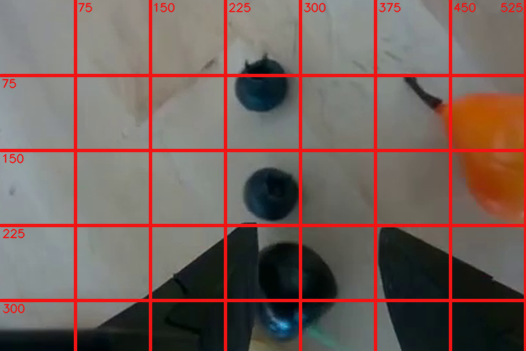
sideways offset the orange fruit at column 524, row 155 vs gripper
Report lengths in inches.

1.6 inches right

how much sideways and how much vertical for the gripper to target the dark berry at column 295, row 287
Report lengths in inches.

0.2 inches left, 0.5 inches down

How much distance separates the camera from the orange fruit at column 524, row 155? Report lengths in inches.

3.5 inches

